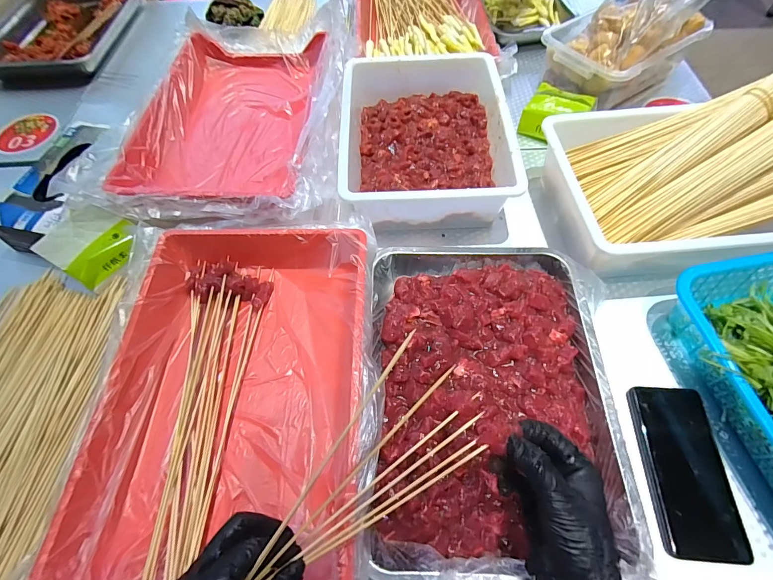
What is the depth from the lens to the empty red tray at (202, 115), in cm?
60.7
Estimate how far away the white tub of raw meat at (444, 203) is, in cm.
57.8
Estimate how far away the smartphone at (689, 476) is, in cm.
38.8
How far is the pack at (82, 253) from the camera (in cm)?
49.4
